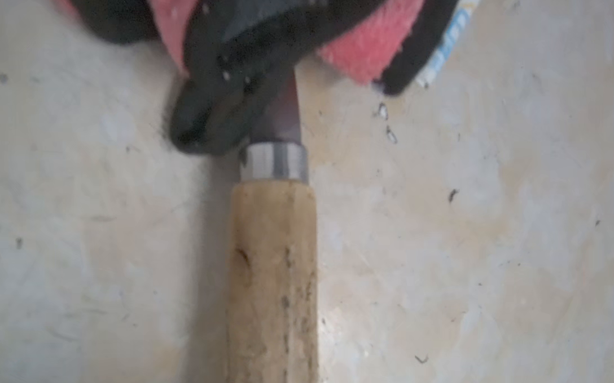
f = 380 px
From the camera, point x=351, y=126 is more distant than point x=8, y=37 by 4.2 centimetres.
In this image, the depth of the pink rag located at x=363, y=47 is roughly 8.4 centimetres.
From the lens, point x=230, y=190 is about 9.2 centimetres away.
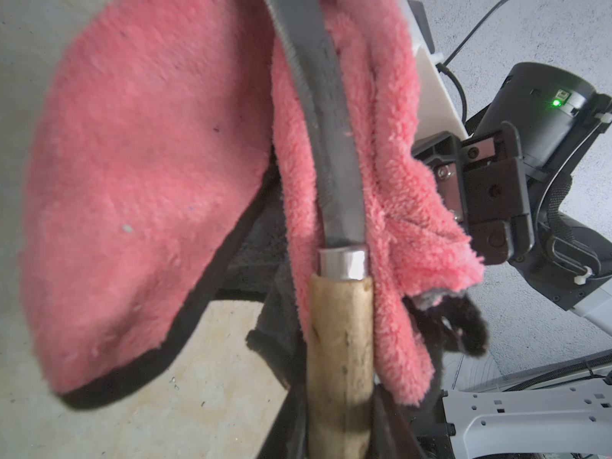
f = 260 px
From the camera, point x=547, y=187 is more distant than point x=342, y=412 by 9.5 centimetres.
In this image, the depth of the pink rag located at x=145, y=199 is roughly 6.8 centimetres.
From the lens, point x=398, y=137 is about 6.9 centimetres away.
